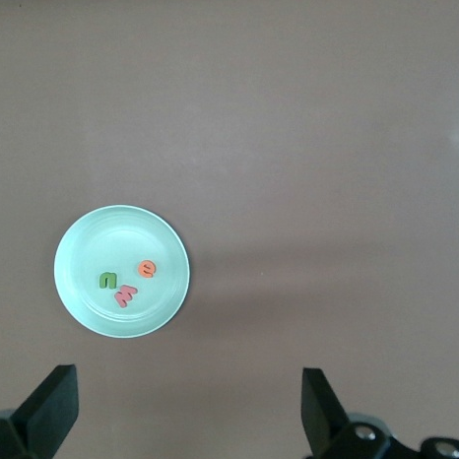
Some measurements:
Tell me how much farther the gripper must advance to line up with the blue plate near x=120, y=264. Measure in cm. Roughly is fine. Digits only.
=> 42
Side of the blue plate near x=120, y=264 with respect to the end effector: left or right?
=> left
